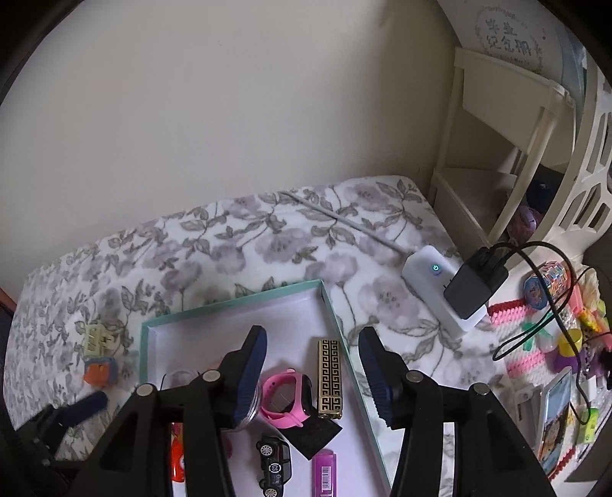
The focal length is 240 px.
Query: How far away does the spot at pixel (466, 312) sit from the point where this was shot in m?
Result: The camera is 0.204 m from the spot at pixel (466, 312).
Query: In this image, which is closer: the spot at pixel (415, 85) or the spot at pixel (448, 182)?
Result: The spot at pixel (415, 85) is closest.
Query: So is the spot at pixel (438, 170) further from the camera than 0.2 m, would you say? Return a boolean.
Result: True
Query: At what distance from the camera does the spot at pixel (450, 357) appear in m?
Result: 0.219 m.
